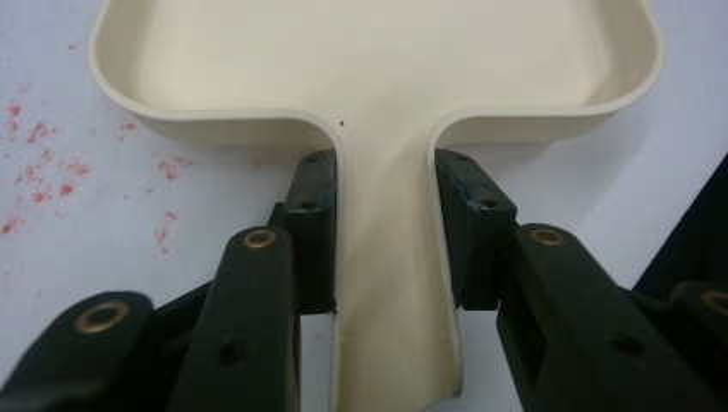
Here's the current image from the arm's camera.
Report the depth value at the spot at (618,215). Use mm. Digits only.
135
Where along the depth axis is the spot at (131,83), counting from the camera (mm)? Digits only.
117
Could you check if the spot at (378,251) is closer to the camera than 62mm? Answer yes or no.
No.
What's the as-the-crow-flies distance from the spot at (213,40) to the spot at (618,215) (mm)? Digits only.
159
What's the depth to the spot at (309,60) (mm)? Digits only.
131
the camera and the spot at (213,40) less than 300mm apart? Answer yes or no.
Yes.
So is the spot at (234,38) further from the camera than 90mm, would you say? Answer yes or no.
Yes.
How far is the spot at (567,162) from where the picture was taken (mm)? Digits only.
139
